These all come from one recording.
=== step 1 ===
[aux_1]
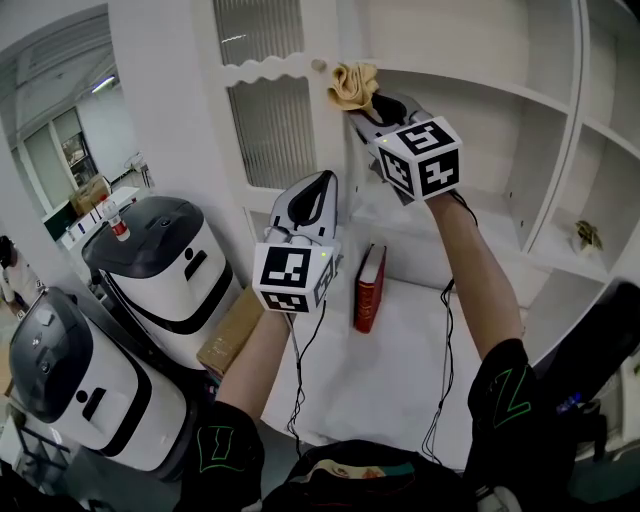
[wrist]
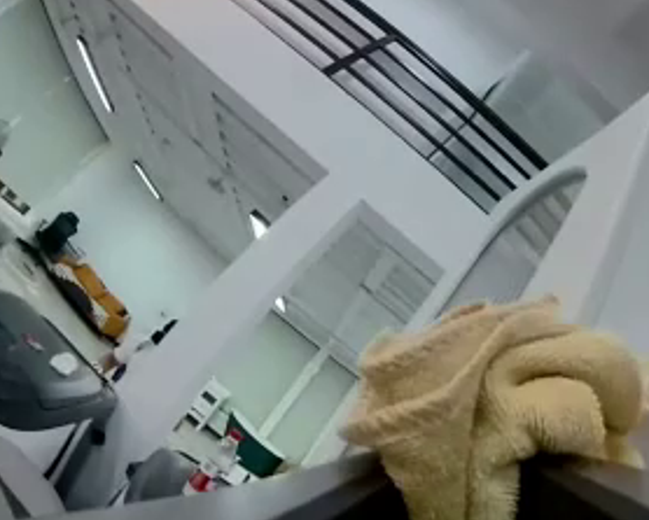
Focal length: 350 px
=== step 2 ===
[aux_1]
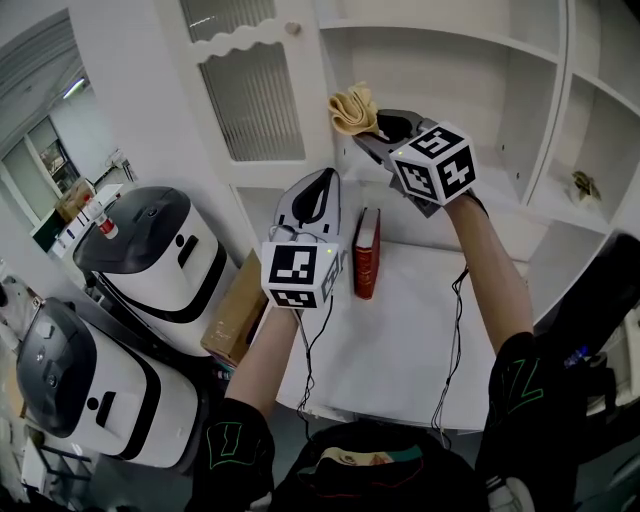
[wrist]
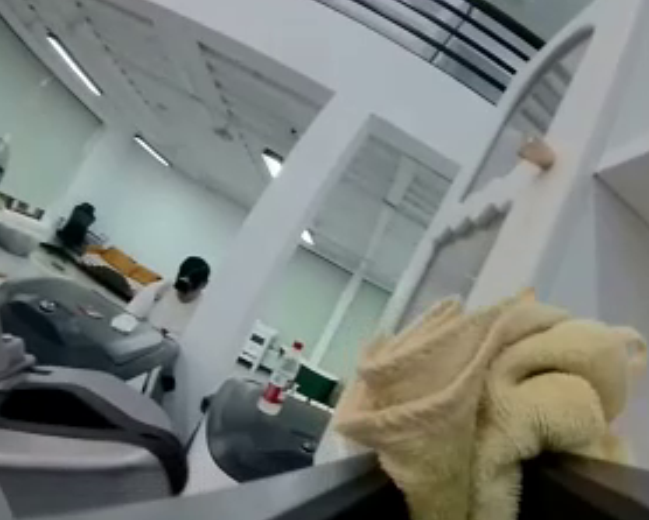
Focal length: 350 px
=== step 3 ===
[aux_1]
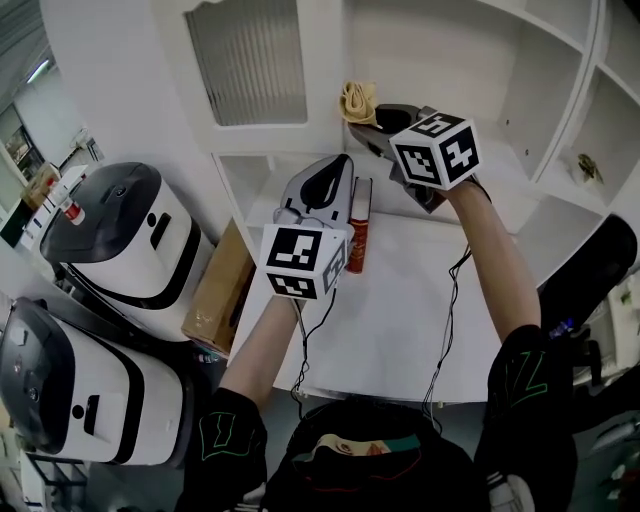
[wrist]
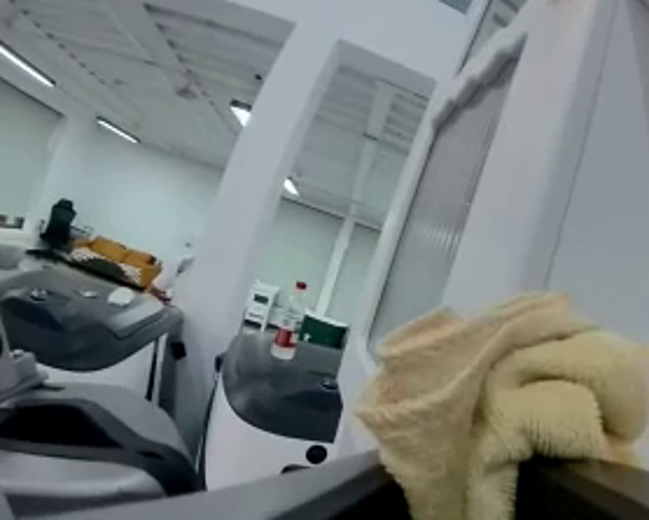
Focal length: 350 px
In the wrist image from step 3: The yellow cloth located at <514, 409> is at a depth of 0.07 meters.
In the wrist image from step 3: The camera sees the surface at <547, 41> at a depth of 0.14 meters.
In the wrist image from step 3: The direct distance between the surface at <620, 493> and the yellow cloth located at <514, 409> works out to 0.03 meters.
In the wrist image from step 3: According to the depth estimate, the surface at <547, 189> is 0.11 meters from the camera.
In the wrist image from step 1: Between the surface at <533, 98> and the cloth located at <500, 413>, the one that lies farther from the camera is the surface at <533, 98>.
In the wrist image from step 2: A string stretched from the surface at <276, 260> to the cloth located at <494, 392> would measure 1.55 meters.
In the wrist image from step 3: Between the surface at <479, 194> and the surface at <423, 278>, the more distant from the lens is the surface at <423, 278>.
